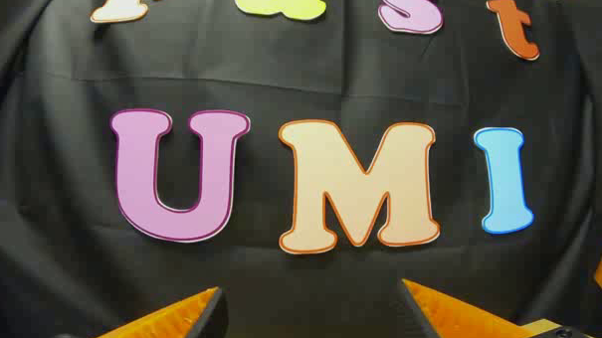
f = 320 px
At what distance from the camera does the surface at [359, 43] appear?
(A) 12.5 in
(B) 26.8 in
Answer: (B) 26.8 in
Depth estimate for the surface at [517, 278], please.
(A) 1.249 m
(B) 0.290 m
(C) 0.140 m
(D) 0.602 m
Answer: (D) 0.602 m
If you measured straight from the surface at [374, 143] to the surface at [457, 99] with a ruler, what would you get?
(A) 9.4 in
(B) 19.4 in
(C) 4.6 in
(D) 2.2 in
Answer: (A) 9.4 in
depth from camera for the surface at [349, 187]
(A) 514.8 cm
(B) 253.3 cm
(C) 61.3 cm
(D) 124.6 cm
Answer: (C) 61.3 cm
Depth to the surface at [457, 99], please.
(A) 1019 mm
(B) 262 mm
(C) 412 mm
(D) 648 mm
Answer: (D) 648 mm
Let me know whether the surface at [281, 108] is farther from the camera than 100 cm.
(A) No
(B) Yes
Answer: (A) No
